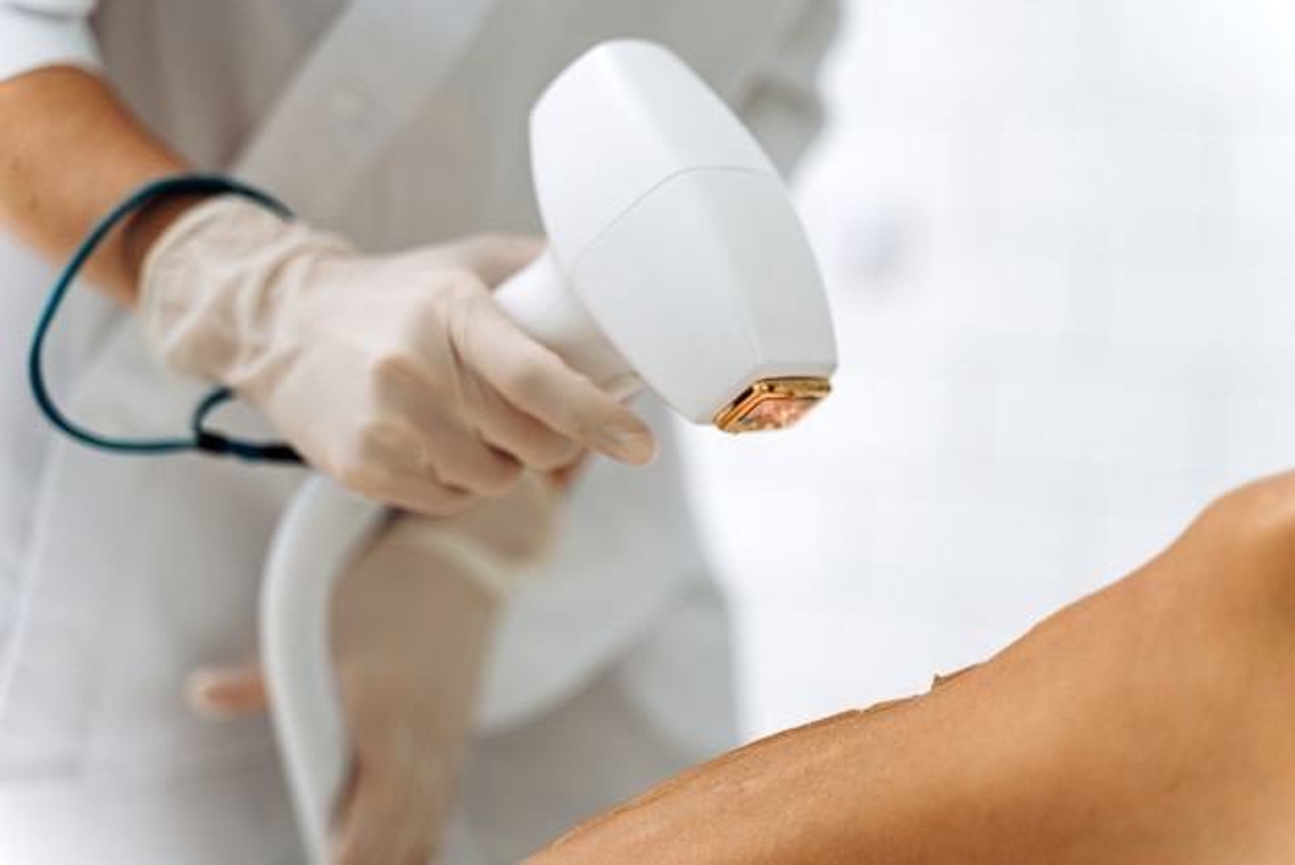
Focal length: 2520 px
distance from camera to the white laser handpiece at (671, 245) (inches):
31.1
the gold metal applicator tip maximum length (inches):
1.5
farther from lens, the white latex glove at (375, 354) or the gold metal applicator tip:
white latex glove
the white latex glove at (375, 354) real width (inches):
3.5
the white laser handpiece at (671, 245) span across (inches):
3.7
